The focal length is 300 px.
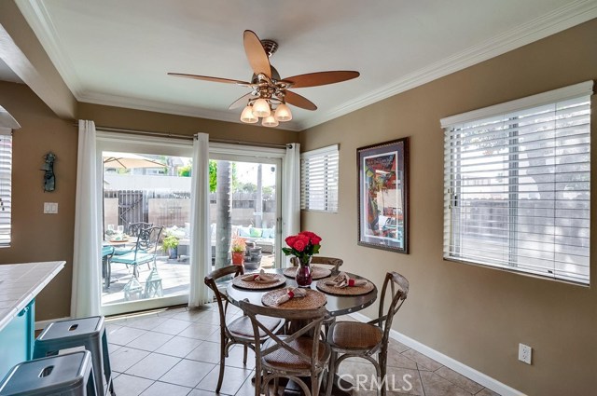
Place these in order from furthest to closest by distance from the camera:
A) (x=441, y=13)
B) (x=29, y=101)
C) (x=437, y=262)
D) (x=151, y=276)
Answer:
(x=151, y=276) → (x=29, y=101) → (x=437, y=262) → (x=441, y=13)

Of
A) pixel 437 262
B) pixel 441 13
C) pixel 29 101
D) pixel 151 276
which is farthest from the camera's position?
pixel 151 276

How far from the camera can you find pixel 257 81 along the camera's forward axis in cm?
211

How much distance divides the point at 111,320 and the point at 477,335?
3798 millimetres

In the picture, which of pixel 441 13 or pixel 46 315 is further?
pixel 46 315

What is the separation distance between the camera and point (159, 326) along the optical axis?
3.35m

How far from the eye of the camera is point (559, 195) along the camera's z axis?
197cm

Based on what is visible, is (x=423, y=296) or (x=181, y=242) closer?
(x=423, y=296)

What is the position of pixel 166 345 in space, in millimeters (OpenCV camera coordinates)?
(-1288, 1439, 2930)

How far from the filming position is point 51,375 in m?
1.36

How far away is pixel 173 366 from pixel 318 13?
2955mm

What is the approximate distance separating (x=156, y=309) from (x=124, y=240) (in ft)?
3.19

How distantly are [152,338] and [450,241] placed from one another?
3046mm

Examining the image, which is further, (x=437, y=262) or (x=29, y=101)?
(x=29, y=101)

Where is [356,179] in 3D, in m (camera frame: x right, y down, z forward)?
(0.71, -0.23, 3.64)

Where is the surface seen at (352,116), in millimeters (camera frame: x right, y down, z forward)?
(672, -1017, 3762)

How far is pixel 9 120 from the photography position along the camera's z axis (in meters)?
1.73

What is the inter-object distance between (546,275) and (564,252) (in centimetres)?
20

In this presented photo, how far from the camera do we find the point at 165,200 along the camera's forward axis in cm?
402

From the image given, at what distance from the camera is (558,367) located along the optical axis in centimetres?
194

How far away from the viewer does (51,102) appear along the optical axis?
2.79 metres

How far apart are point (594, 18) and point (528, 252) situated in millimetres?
1509

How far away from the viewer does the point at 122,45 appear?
2373mm
